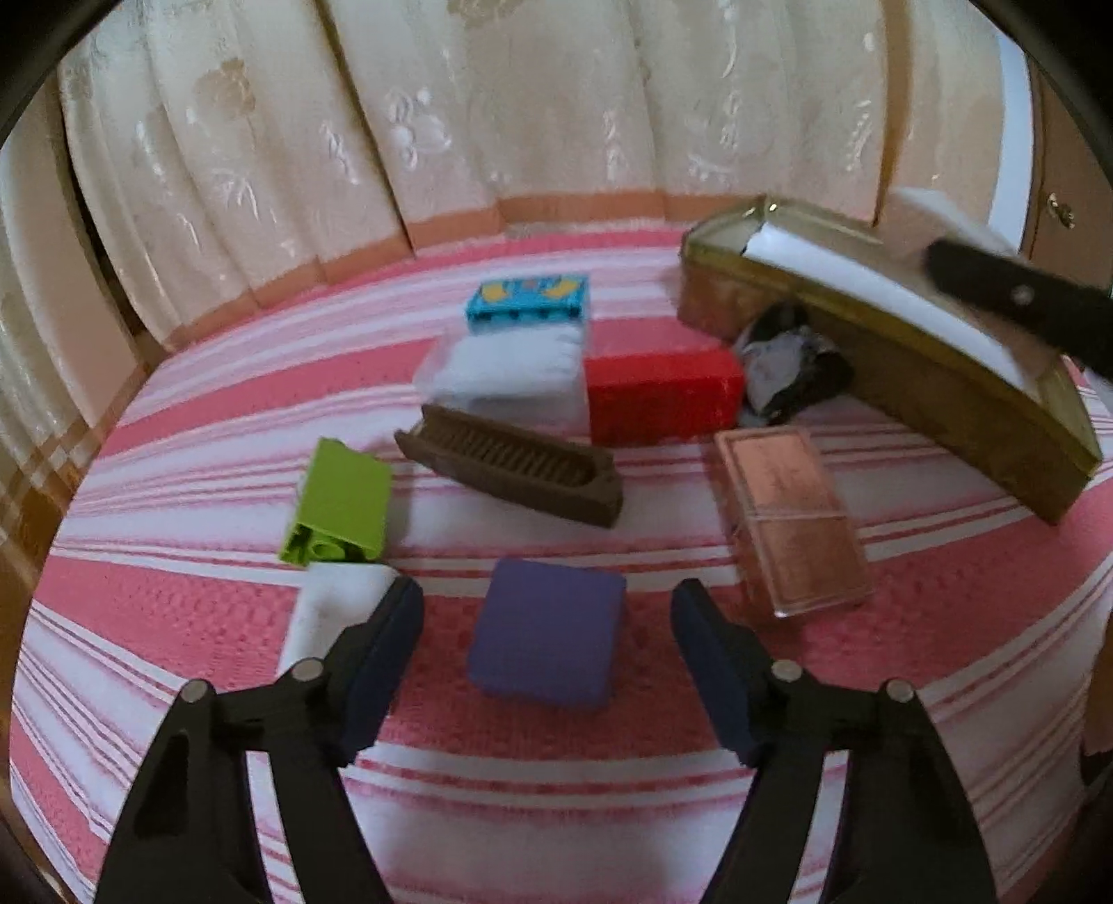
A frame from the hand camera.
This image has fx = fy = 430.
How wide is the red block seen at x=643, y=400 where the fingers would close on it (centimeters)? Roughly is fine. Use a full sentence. The red block seen at x=643, y=400 is approximately 4 cm in width.
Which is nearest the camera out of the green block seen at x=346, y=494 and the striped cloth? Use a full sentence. The green block seen at x=346, y=494 and the striped cloth differ in depth, and the closer of them is the striped cloth.
